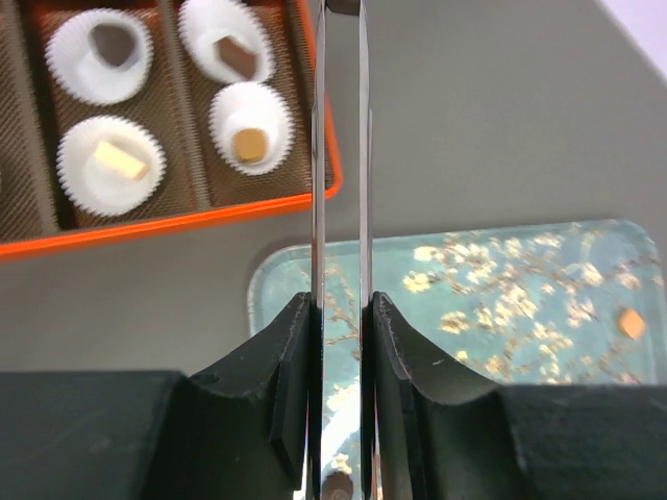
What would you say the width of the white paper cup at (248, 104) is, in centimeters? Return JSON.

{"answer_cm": 6.7}

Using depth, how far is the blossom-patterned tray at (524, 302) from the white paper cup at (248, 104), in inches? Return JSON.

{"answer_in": 12.9}

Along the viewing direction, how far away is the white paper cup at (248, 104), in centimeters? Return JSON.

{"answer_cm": 34.1}

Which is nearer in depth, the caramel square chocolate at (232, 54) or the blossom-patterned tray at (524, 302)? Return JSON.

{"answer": "caramel square chocolate"}

